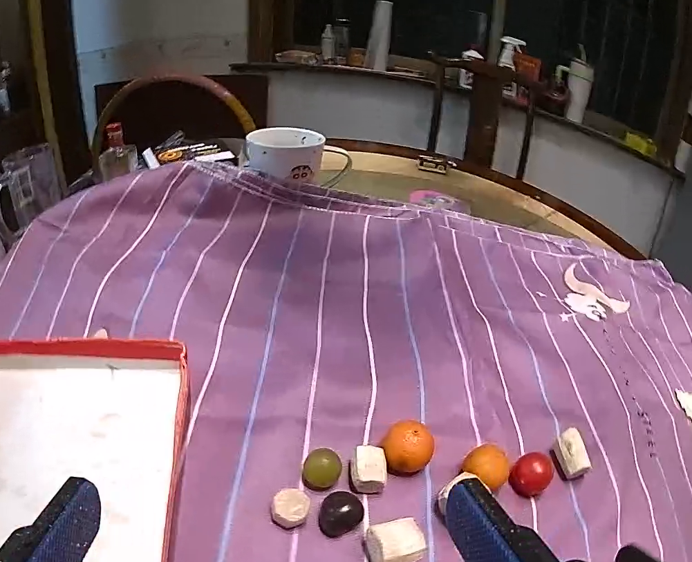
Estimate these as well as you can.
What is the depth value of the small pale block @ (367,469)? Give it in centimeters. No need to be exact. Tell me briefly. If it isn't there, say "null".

Roughly 25 centimetres from the viewpoint.

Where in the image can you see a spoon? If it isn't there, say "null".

null

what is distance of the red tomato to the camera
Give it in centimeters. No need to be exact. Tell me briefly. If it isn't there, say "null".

It's about 26 centimetres away.

